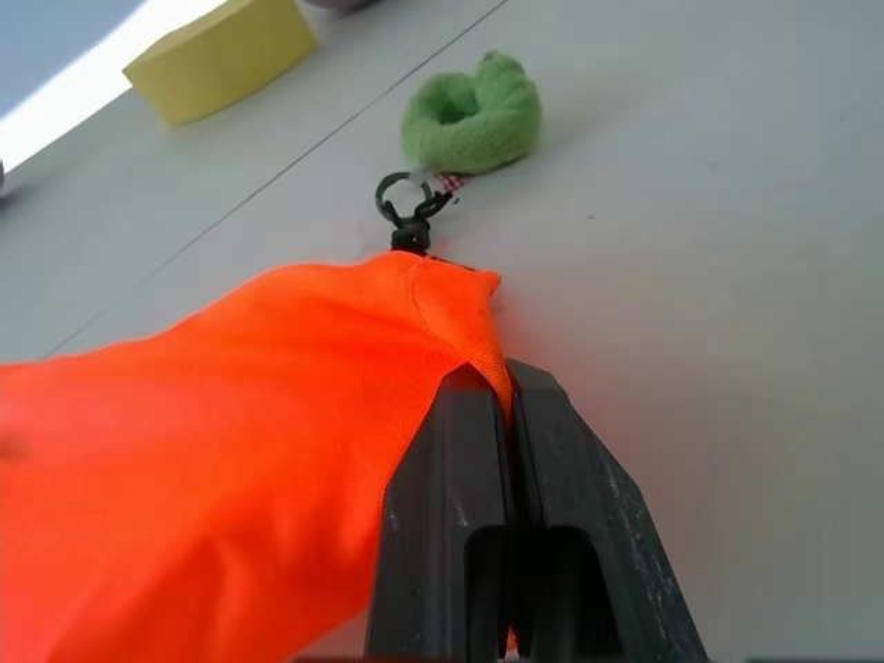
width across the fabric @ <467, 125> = 5.8 cm.
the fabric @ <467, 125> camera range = 21.1 cm.
